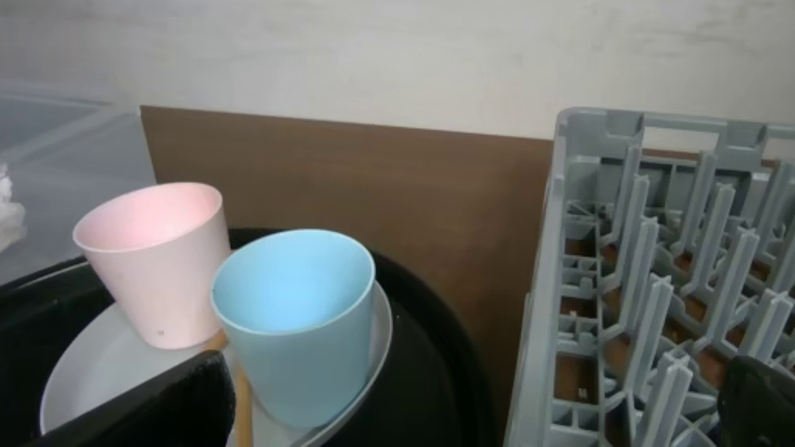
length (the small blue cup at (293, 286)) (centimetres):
9.8
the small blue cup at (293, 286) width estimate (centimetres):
6.7
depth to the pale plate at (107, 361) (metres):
0.297
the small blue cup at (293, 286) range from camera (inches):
11.0
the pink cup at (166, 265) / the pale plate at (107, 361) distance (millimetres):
84
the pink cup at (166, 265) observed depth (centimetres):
27.0
